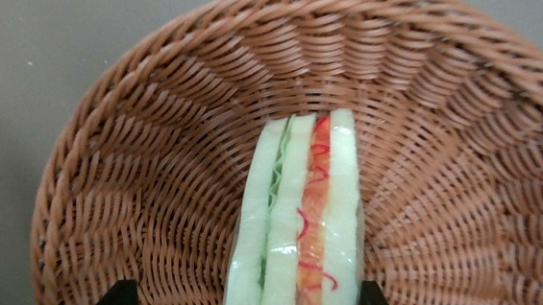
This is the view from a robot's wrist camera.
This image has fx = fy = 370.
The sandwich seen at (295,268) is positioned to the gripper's right.
